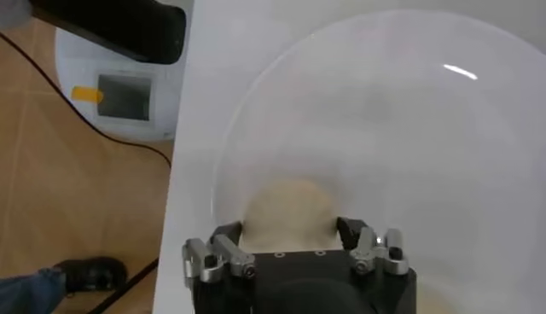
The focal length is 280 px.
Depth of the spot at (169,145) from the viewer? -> 1018 mm
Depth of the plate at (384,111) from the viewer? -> 249 mm
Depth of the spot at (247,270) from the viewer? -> 143 mm
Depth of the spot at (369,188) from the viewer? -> 251 mm
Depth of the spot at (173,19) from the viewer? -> 771 mm
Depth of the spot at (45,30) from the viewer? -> 1079 mm
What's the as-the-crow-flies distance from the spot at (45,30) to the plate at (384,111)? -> 1372 mm
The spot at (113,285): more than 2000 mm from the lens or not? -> no
